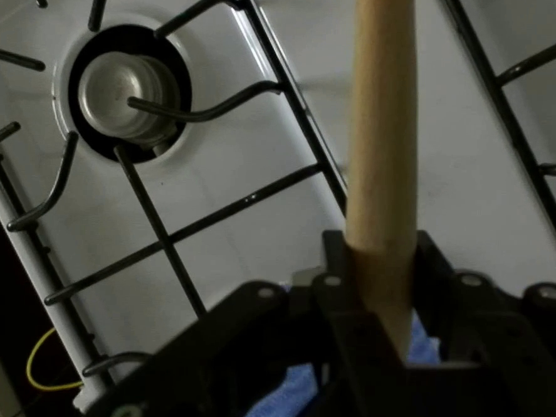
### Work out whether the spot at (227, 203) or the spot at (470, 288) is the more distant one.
spot at (227, 203)

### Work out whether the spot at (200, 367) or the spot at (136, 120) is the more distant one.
spot at (136, 120)

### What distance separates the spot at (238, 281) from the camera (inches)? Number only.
13.5

